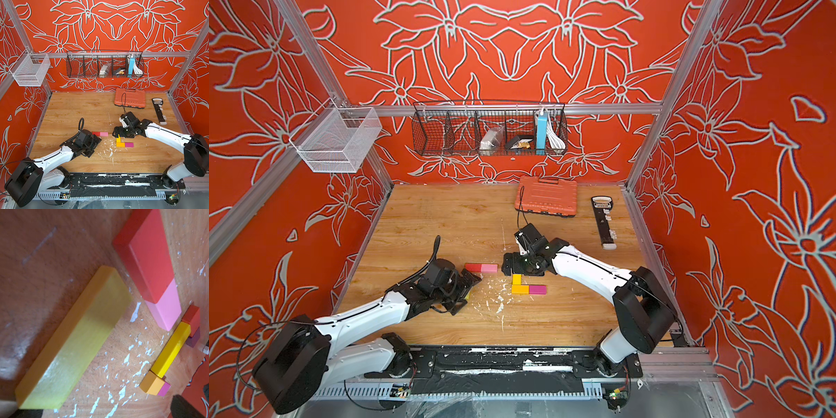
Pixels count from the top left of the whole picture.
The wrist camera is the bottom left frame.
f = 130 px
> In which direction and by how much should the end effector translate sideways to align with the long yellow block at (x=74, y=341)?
1.8cm left
